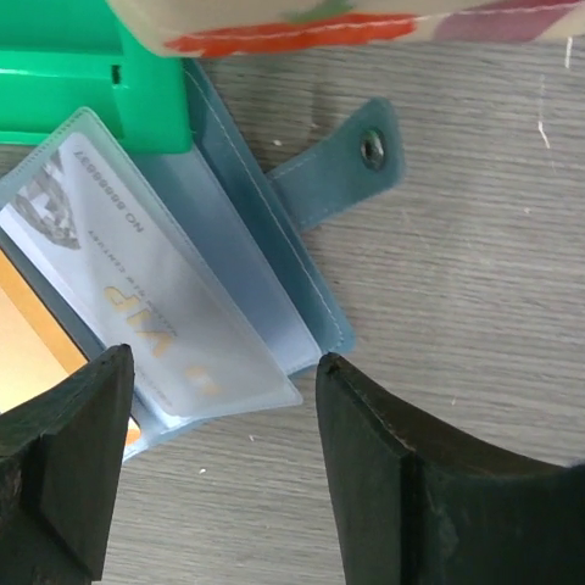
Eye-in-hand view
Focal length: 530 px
point-to-point distance the card holder at pixel 233,250–the white card at pixel 146,299: 0.029m
the white card at pixel 146,299 overall length: 0.093m
